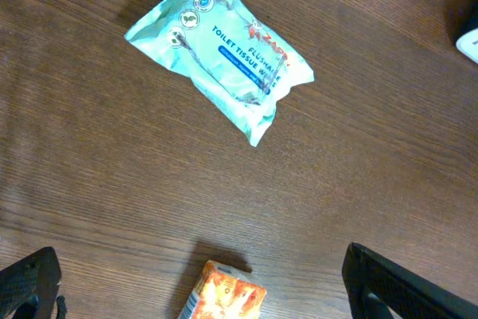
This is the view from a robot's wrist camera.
side-to-side offset of the small orange packet at (227,297) from fingertips Right by 0.8 inches.
Is the gripper lined up with the pale green tissue pack at (204,36) to within 1 inch? Write 1 for yes and 0 for no. 0
How far ahead along the tool axis is the small orange packet at (227,297) from the TCP? Roughly 3.5 inches.
Tell me how far into the scene the pale green tissue pack at (204,36) sits, measured from the camera. Roughly 7.7 inches.
Along the tool's up/down axis, how far is the small orange packet at (227,297) from the gripper's pointing line? Down by 5.2 inches.
